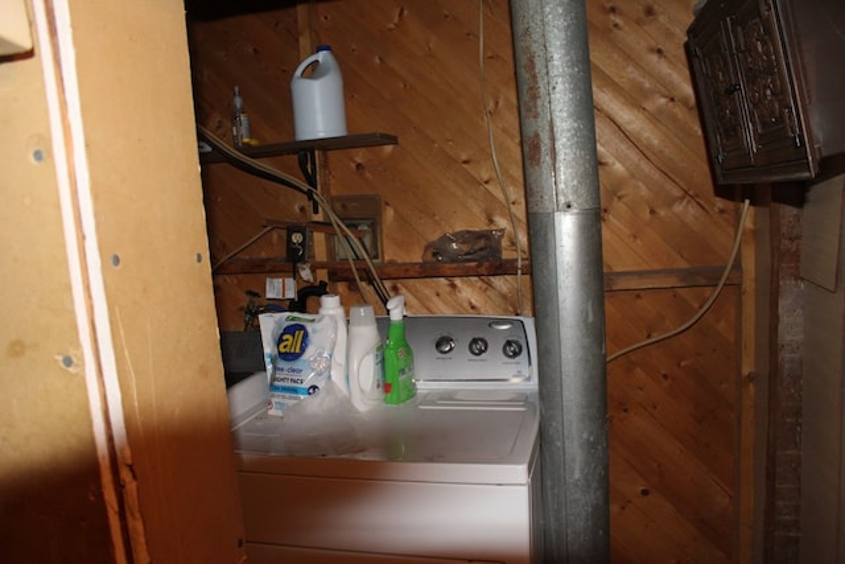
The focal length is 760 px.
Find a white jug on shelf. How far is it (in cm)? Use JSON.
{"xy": [318, 97], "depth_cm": 230.2}
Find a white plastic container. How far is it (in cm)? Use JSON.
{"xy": [365, 359], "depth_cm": 192.2}
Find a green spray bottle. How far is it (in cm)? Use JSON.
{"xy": [398, 355], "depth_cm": 195.5}
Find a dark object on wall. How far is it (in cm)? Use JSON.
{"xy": [465, 247], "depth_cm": 234.3}
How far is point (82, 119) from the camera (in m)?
0.995
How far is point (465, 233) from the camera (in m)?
2.362
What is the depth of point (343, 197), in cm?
243.6
